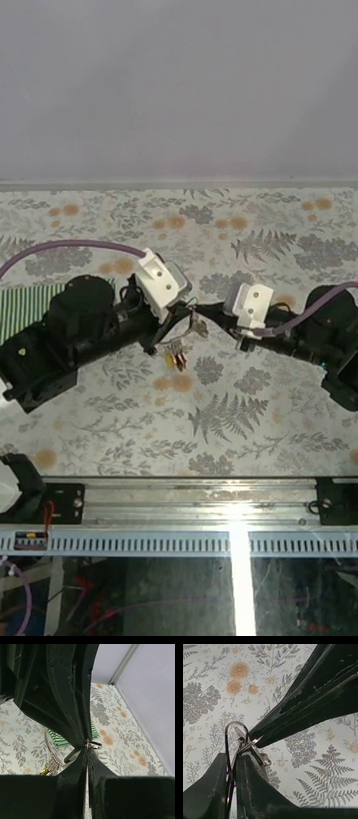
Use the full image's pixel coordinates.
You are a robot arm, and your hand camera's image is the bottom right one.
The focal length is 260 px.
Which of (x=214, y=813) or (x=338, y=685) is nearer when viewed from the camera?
(x=214, y=813)

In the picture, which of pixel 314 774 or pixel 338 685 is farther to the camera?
pixel 314 774

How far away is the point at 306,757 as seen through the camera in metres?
0.435

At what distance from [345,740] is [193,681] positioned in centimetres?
31.2

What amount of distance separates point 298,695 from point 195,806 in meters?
0.066

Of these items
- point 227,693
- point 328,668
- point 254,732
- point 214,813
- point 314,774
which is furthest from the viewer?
point 227,693

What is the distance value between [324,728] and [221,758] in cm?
34.7

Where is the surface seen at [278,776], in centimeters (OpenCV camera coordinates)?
(1.3, 7.3, 42.5)

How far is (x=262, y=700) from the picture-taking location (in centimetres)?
48.2

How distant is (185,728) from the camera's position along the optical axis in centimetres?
46.6

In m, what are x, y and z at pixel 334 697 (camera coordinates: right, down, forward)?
(0.026, -0.014, 0.108)

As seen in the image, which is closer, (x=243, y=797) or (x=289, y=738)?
(x=243, y=797)

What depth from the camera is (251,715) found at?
1.546 ft

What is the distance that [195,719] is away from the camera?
1.550 ft

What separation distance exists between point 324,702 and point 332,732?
1.147 ft

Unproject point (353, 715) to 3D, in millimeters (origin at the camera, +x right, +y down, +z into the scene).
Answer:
(141, -29, 463)

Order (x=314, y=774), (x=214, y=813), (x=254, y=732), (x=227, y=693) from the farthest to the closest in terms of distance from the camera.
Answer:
(x=227, y=693) → (x=314, y=774) → (x=254, y=732) → (x=214, y=813)

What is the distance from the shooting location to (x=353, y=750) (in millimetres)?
437

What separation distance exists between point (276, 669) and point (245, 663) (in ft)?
0.219

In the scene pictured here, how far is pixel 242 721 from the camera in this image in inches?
18.38

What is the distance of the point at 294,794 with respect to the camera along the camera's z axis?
1.353 feet

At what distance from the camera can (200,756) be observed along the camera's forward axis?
17.44 inches

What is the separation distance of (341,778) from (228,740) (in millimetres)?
198
